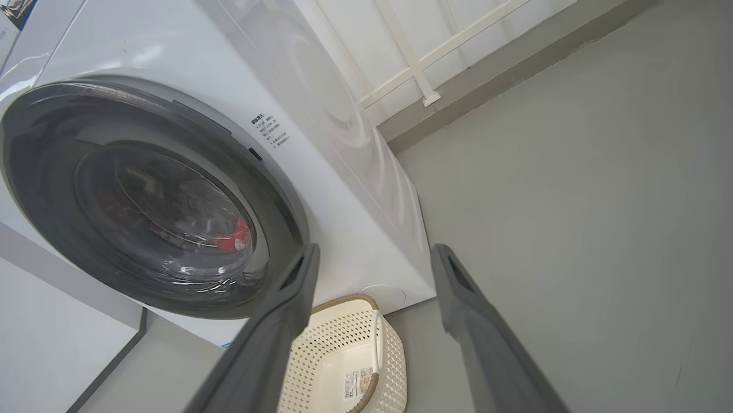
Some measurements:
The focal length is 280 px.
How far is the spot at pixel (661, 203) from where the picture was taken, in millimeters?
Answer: 477 millimeters
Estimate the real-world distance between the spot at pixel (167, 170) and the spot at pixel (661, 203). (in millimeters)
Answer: 848 millimeters
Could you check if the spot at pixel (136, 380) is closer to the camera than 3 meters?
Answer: yes
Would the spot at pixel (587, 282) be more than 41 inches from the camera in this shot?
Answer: no
